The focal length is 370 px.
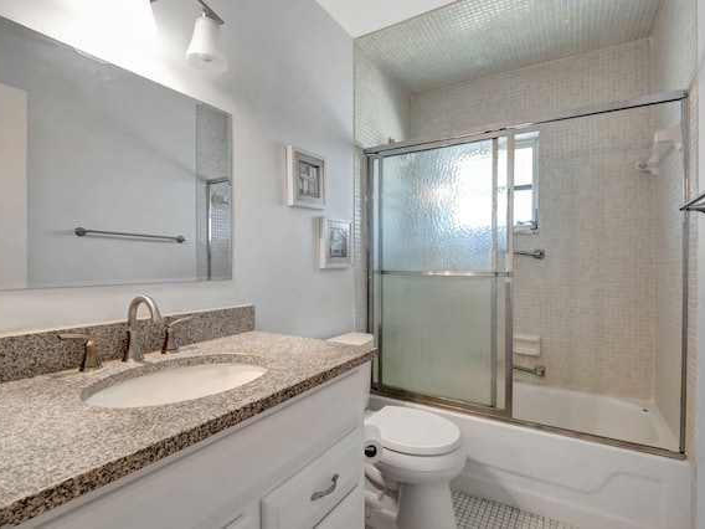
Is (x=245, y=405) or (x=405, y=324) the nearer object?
(x=245, y=405)

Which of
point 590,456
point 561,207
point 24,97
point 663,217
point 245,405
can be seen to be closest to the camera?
point 245,405

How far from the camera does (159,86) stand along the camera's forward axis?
3.98ft

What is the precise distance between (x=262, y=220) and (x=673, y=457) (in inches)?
77.0

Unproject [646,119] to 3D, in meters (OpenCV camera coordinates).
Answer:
(1.76, -0.87, 2.17)

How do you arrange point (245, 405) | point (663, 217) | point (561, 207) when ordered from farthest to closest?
point (561, 207) > point (663, 217) > point (245, 405)

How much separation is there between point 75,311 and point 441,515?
4.82 ft

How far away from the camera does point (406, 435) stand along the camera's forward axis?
4.99 ft

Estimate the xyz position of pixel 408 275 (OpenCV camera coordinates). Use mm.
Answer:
(338, 63, 2197)

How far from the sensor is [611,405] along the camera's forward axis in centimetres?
222

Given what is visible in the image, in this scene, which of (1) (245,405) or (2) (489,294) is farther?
(2) (489,294)

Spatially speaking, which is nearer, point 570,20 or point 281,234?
point 281,234

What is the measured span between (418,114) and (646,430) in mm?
2583

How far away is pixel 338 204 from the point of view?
207 cm

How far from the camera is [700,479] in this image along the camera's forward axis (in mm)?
885

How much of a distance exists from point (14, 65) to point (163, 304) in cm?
72

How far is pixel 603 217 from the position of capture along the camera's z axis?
2.31m

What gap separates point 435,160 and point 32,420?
197cm

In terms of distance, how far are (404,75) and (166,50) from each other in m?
1.88

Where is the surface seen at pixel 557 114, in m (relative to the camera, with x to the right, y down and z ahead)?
(1.00, -0.73, 1.77)

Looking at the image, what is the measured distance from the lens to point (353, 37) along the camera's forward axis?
2223 millimetres

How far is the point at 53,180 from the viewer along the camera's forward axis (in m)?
0.98

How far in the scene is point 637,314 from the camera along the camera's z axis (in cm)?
222
